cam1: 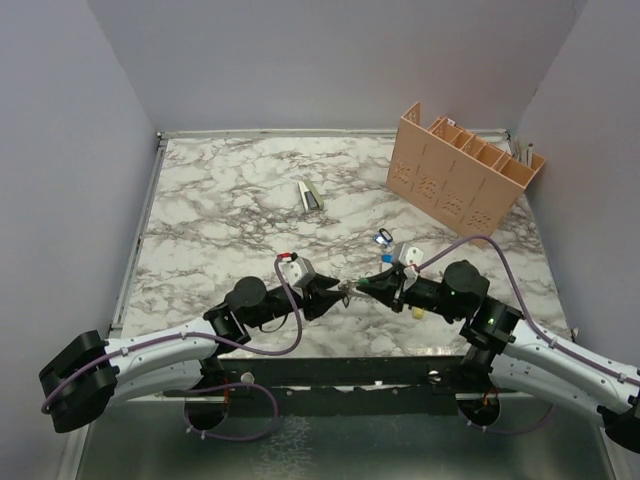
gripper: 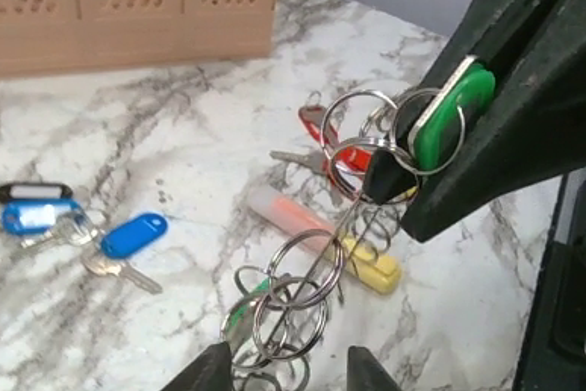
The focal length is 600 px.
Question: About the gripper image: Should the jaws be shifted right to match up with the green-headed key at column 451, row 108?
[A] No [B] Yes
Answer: [B]

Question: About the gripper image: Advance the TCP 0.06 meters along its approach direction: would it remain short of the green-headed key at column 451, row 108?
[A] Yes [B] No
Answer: [B]

